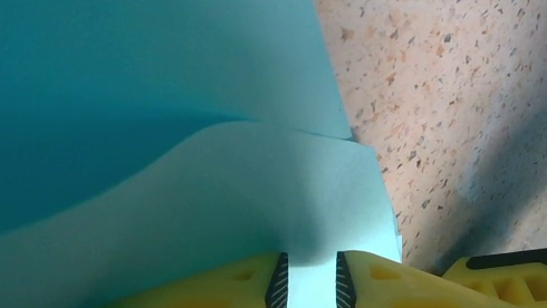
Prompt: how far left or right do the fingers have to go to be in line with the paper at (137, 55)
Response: Left: 22 mm.

